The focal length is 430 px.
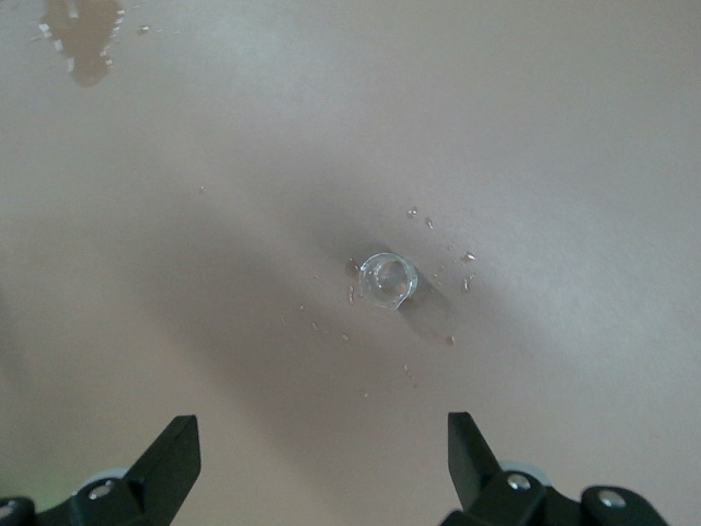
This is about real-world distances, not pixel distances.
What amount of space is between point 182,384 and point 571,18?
59.0cm

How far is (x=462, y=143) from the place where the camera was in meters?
0.43

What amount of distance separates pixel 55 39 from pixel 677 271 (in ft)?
2.67

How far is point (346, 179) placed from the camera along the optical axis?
0.47 meters

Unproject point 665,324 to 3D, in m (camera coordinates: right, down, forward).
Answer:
(0.283, 0.054, 0.380)

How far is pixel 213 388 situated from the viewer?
0.52 meters

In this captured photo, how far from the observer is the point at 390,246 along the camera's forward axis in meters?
0.46

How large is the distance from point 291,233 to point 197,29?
291 mm

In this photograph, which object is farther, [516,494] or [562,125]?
[562,125]

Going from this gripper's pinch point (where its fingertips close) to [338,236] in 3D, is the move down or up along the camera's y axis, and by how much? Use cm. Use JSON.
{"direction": "up", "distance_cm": 9.2}

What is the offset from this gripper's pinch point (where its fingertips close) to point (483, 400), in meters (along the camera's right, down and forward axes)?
(0.143, 0.078, 0.264)

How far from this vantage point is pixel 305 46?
48.4 cm

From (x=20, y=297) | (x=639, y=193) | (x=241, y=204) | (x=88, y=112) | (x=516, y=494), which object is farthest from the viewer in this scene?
(x=20, y=297)

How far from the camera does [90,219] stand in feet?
1.90

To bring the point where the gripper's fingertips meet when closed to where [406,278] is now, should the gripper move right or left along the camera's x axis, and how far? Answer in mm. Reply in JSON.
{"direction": "right", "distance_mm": 68}

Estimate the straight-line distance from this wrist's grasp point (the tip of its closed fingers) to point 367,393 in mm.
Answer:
312

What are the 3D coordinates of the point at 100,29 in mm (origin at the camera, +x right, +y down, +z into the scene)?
(-345, -321, 572)

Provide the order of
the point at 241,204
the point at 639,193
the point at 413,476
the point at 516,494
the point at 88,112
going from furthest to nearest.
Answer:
1. the point at 88,112
2. the point at 241,204
3. the point at 413,476
4. the point at 639,193
5. the point at 516,494

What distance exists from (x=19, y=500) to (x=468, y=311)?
1.266 ft

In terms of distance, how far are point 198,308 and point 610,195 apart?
468mm

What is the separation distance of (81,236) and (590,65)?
647 millimetres

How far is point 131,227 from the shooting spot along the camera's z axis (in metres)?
0.56

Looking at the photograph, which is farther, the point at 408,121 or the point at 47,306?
the point at 47,306

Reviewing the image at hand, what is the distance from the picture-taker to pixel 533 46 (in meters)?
0.41

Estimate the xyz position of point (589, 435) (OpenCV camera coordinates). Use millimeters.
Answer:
(224, 162, 398)

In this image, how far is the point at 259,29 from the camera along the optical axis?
19.74 inches

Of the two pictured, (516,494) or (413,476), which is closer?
(516,494)
